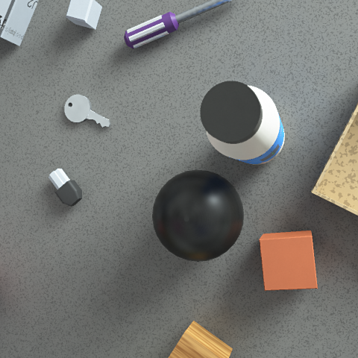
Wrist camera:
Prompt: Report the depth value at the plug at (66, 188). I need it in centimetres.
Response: 38.1 centimetres

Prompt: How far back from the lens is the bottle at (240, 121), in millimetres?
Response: 218 millimetres

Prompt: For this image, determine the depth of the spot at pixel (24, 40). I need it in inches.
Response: 16.0 inches

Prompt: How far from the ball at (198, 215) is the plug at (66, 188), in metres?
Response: 0.139 metres

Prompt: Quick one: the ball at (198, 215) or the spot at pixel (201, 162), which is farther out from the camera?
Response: the spot at pixel (201, 162)

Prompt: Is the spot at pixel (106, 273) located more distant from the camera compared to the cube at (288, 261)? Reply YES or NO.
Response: YES

